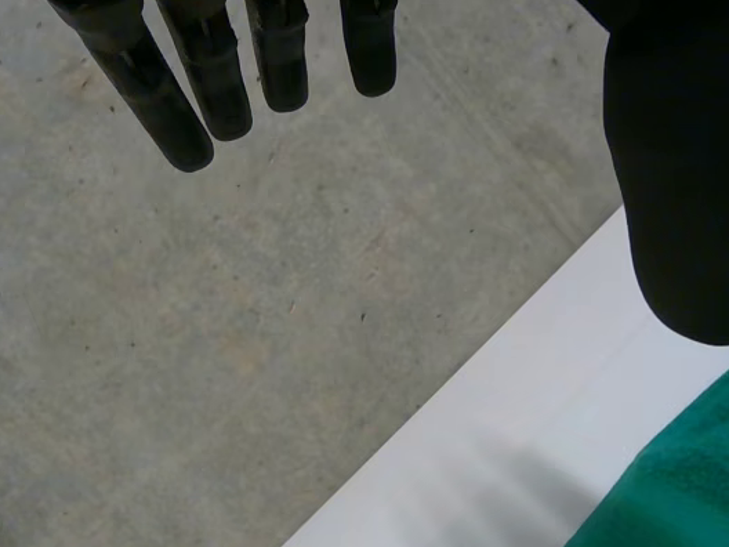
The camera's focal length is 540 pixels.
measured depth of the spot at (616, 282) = 430 millimeters
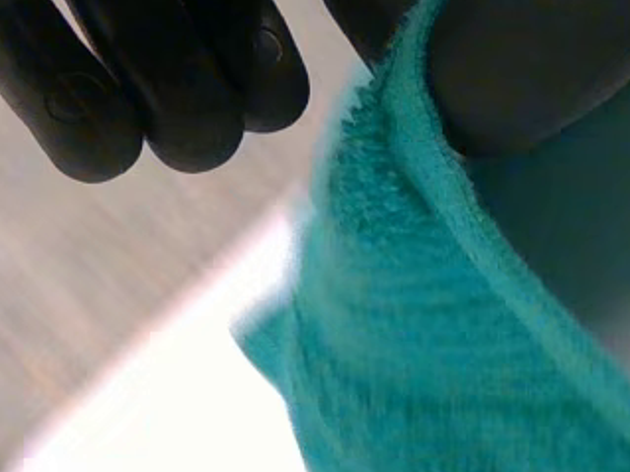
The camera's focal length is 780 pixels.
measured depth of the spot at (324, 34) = 589 millimeters
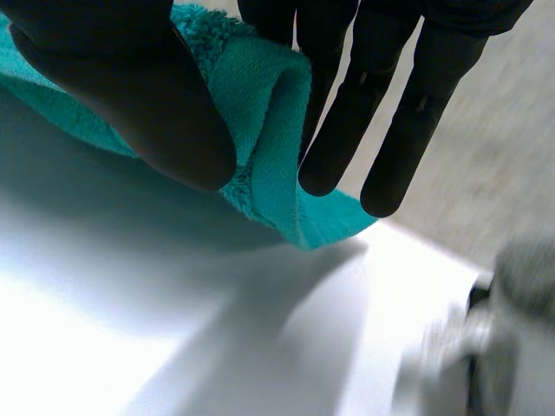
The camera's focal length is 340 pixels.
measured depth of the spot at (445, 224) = 570 millimeters
